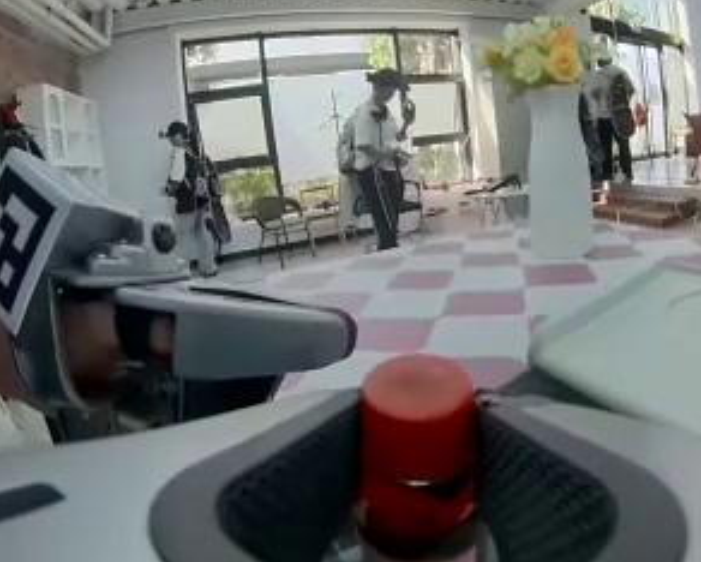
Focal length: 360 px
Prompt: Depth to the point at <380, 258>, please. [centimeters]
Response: 61 centimetres.

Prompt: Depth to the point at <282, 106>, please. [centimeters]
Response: 411 centimetres.

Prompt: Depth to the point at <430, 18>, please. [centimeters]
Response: 372 centimetres.

